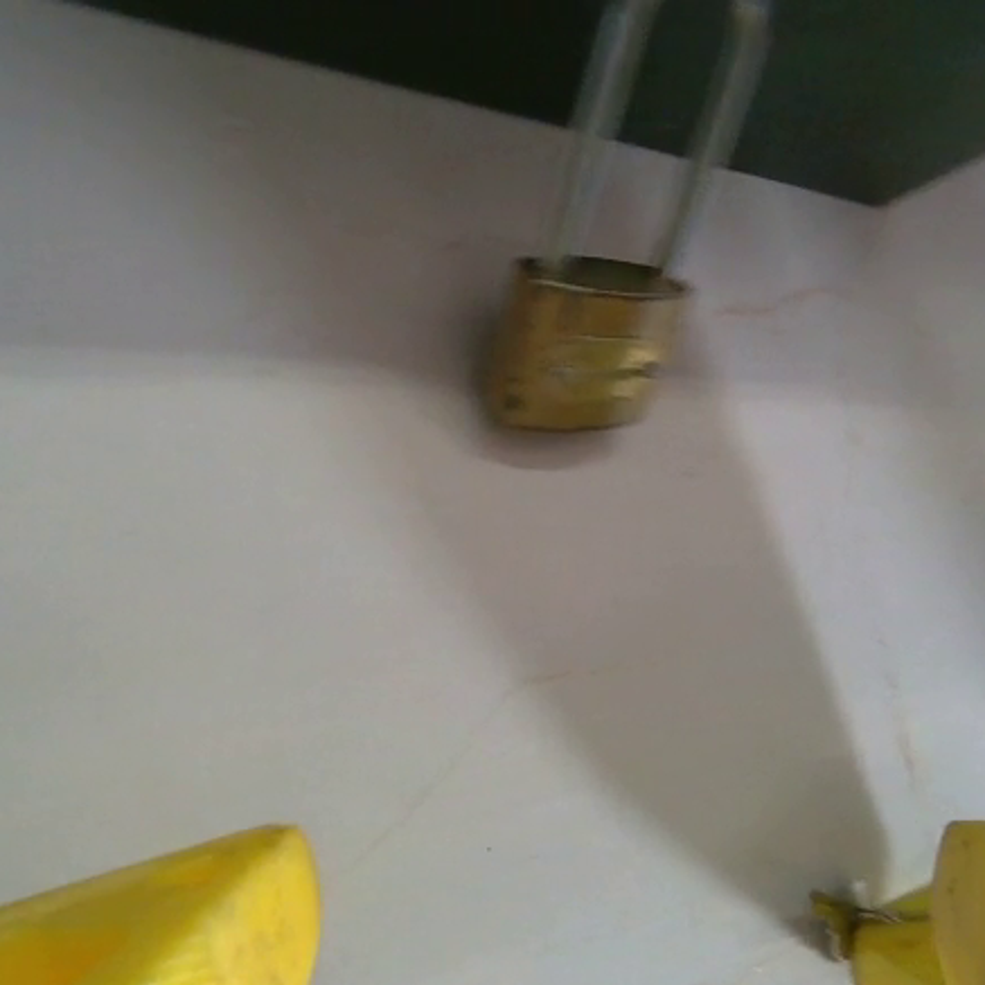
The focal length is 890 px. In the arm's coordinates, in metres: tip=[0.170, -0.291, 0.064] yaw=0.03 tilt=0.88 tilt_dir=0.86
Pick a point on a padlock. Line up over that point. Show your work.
Padlock: at (591, 325)
Going straight down, the gripper lands at: (408, 814)
Offset right in the image ≈ 0.018 m
Offset up in the image ≈ 0.074 m
Image right, in the arm's axes = (cos(yaw), sin(yaw)) = (cos(0.03), sin(0.03)) = (1.000, 0.030)
Image up, in the arm's axes = (-sin(yaw), cos(yaw)) = (-0.030, 1.000)
Move = offset right × image right + offset up × image up = 0.018 × (1.000, 0.030) + 0.074 × (-0.030, 1.000) = (0.016, 0.075) m
Goal = tip + move = (0.170, -0.291) + (0.016, 0.075) = (0.186, -0.216) m
Length of the move = √(0.016² + 0.075²) = 0.077 m
Lined up before moving (within 0.02 m)? 0.077 ≥ 0.02, so no
